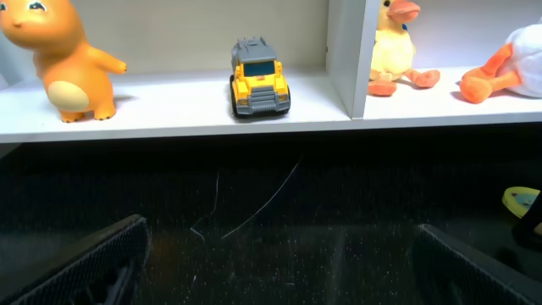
which is deeper the shelf at column 169, row 110 or the truck at column 257, row 76
Answer: The shelf
Taking depth into account, what's the distance between the orange toy at column 63, row 58 and the shelf at column 169, row 110?
Answer: 0.119 m
How far from the camera would you say point column 97, row 207 is?
Answer: 0.342 m
Camera distance of the duck at column 398, row 47?
Answer: 0.335 m
Tell me the distance between the duck at column 398, row 47 and point column 165, row 129.
Answer: 0.295 m
What's the camera depth reading for point column 396, row 163?
Answer: 0.384 m
